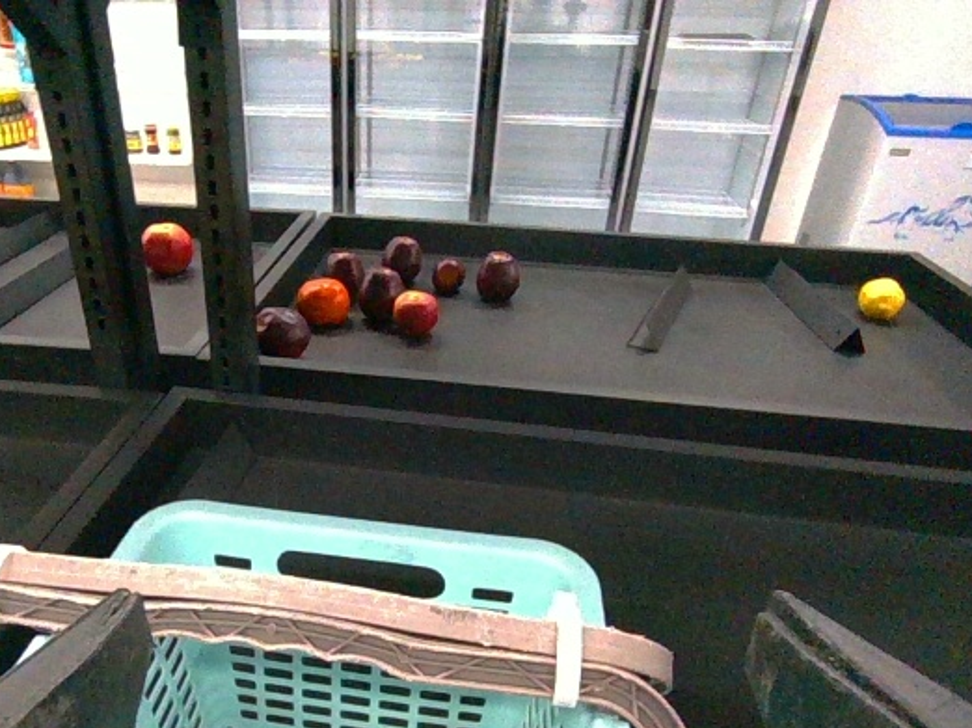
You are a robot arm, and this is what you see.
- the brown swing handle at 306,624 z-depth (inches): 10
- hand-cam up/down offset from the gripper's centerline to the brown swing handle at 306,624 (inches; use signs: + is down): 4
